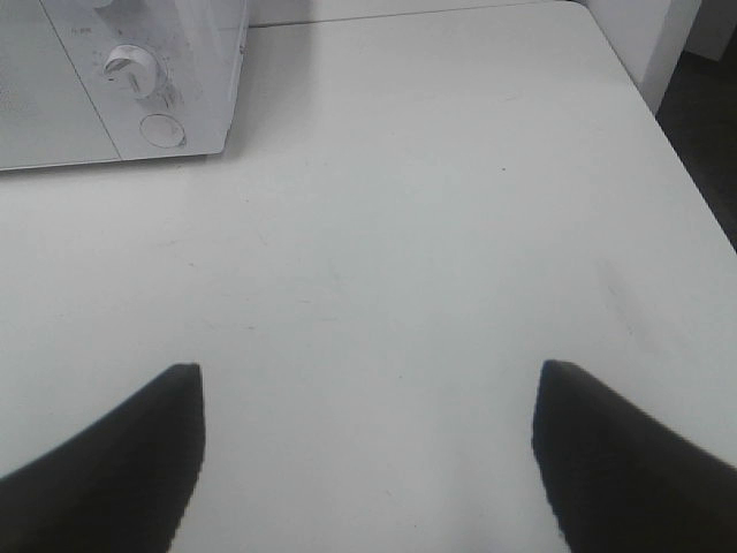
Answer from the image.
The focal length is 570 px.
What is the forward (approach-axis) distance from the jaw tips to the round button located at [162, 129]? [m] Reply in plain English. Moving straight along its axis, the tool tip reaches the level of the round button located at [162, 129] after 0.40 m.
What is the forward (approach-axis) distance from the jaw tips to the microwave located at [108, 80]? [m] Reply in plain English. Moving straight along its axis, the tool tip reaches the level of the microwave located at [108, 80] after 0.36 m.
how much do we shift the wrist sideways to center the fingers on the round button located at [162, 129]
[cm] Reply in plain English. The off-center distance of the round button located at [162, 129] from the gripper centerline is 17 cm left.
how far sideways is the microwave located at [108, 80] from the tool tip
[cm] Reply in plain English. I need to move sideways to line up with the microwave located at [108, 80], and the move is 19 cm left.
